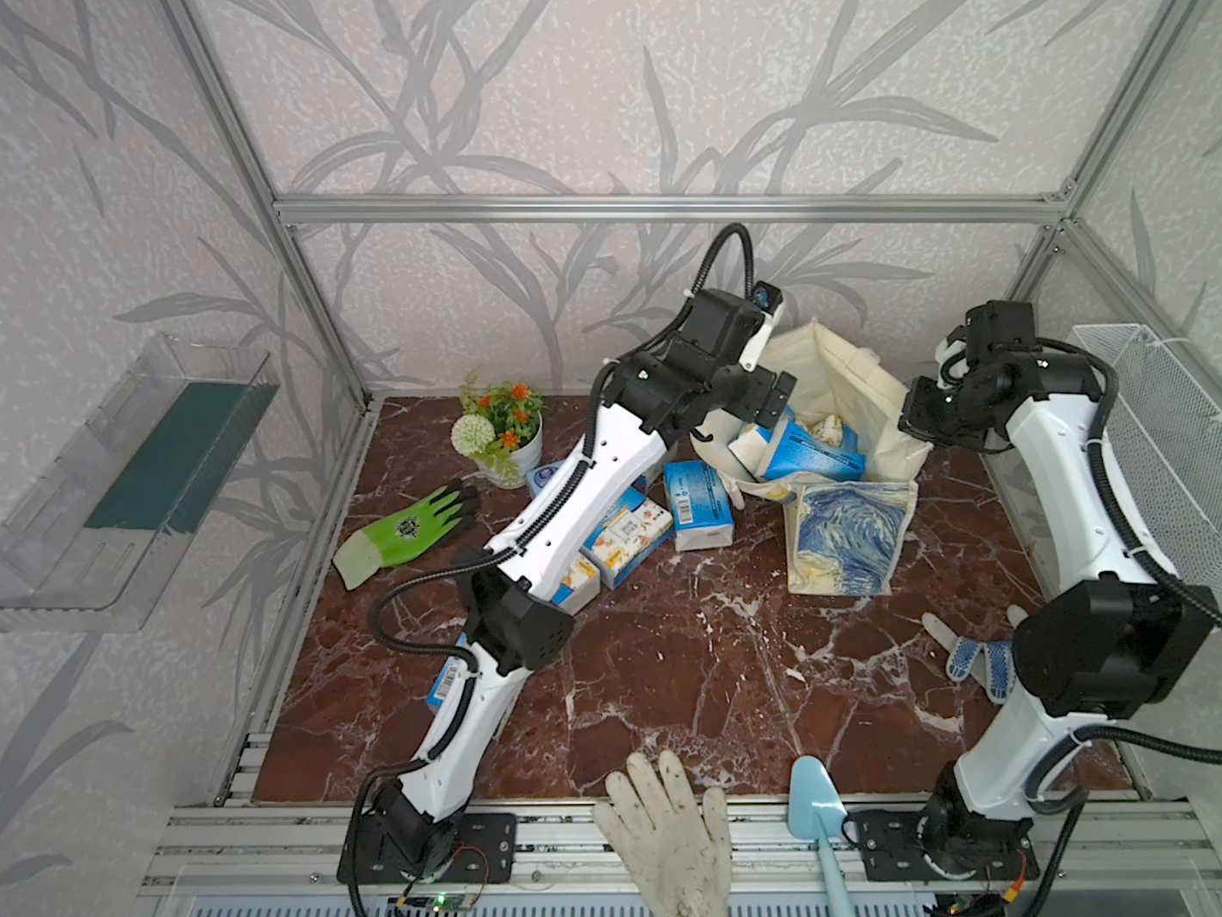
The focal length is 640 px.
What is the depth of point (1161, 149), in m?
0.820
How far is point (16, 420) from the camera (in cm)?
58.7
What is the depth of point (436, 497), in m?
1.056
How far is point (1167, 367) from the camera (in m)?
0.753
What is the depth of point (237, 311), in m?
0.910
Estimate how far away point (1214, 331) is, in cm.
75.3
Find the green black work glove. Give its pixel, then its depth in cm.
(451, 516), 103.2 cm
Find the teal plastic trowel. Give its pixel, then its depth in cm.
(816, 813), 77.4 cm
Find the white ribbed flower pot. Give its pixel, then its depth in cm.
(509, 471), 96.7 cm
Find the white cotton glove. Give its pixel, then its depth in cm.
(683, 866), 72.2 cm
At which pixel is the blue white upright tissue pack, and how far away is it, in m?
(699, 503), 0.978 m
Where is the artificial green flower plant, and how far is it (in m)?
(493, 423), 0.989 m
